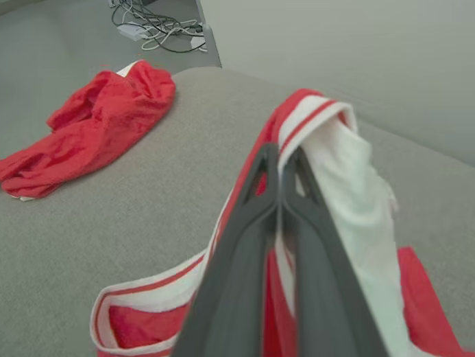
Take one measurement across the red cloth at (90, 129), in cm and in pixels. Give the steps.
Real size ≈ 26.0 cm
Edge pixels: (11, 195), (163, 70)
Size in pixels = √((163 − 11)² + (195 − 70)²) = 197 px
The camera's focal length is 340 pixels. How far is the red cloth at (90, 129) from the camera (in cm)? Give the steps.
Depth = focal length × real size ÷ size in pixels = 340 × 26.0 ÷ 197 = 44.9 cm
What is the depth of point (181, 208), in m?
0.35
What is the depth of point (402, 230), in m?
0.30
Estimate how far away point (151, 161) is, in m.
0.41
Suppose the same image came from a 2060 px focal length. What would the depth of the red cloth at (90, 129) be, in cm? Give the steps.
Depth = focal length × real size ÷ size in pixels = 2060 × 26.0 ÷ 197 = 271.9 cm
